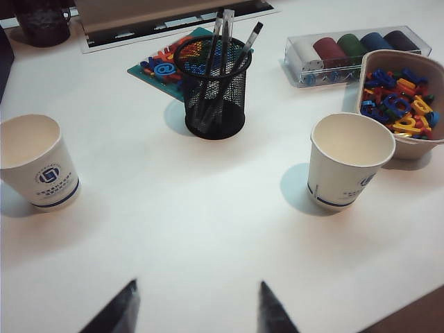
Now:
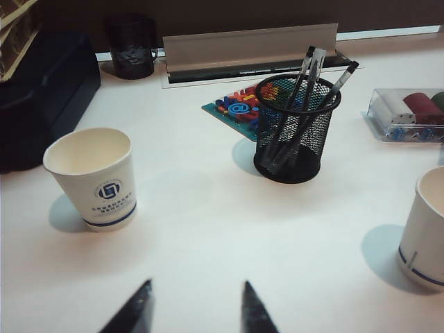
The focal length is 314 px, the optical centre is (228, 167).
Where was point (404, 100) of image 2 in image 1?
[313, 46]
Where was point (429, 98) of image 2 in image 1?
[335, 42]
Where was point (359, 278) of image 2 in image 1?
[278, 211]
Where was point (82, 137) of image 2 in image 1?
[9, 127]
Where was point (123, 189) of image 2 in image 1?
[63, 171]
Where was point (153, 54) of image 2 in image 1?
[66, 15]
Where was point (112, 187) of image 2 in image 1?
[51, 172]
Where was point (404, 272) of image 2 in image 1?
[312, 201]
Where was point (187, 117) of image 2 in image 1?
[114, 84]
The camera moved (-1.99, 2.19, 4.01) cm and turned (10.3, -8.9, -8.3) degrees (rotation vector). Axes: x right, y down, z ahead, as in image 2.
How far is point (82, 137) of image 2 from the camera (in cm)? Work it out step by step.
Match in image 1: (9, 127)
Lens distortion: small
Corrected for the turn = (9, 127) rotated by (-10.3, 8.9, 8.3) degrees = (80, 160)
Disparity in y = 160 - 137 = 23 px
Pixels from centre = 160 - 167 = -7 px
Depth = (focal length * move down - pixels from centre * move ahead) / disparity = (314 * 2.19 - (-7) * 4.01) / 23 = (687.66 - (-28.07)) / 23 = 715.73 / 23 = 31.1 cm
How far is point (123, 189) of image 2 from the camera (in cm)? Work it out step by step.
Match in image 1: (63, 171)
Lens distortion: small
Corrected for the turn = (63, 171) rotated by (-10.3, 8.9, 8.3) degrees = (117, 207)
Disparity in y = 207 - 189 = 18 px
Pixels from centre = 207 - 167 = 40 px
Depth = (focal length * move down - pixels from centre * move ahead) / disparity = (314 * 2.19 - 40 * 4.01) / 18 = (687.66 - 160.4) / 18 = 527.26 / 18 = 29.3 cm
